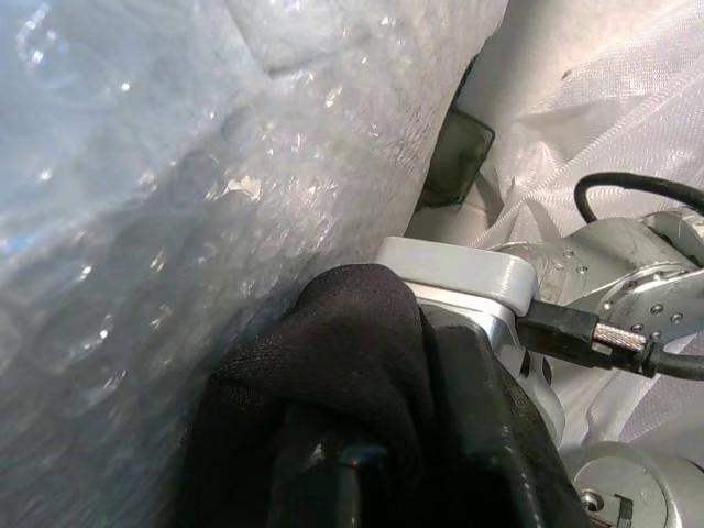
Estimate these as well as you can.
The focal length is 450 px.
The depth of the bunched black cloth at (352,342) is 6.8 cm.
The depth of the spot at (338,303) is 7.5 cm.
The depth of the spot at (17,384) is 6.2 cm.
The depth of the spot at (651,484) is 22.9 cm.
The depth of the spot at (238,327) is 8.3 cm.
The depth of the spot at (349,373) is 6.3 cm.
